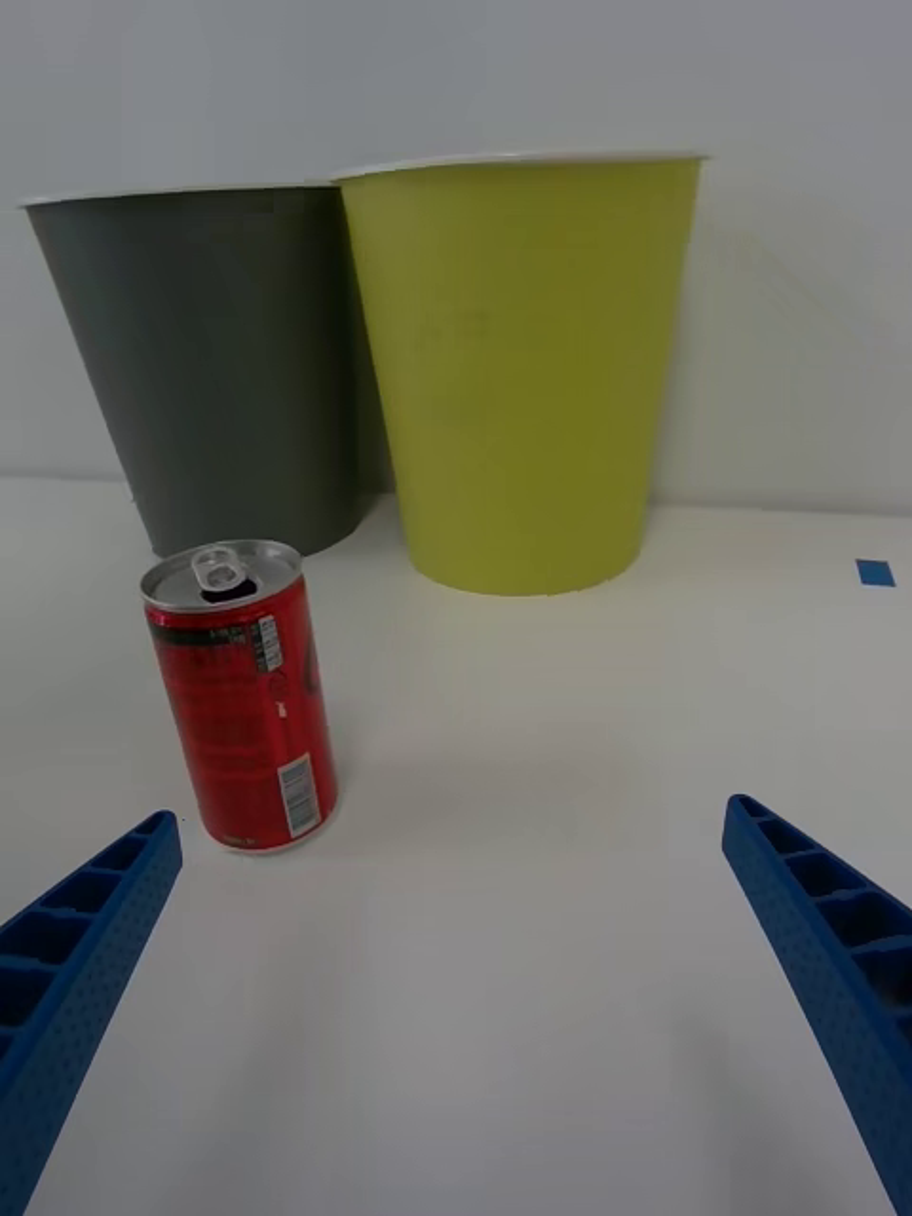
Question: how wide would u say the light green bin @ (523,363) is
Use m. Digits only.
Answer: 0.164

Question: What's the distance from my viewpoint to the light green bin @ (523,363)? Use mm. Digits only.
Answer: 376

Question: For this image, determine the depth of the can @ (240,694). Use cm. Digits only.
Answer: 23.7

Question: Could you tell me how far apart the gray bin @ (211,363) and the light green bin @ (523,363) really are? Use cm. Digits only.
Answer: 18.7

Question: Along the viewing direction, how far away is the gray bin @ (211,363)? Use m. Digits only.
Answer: 0.436

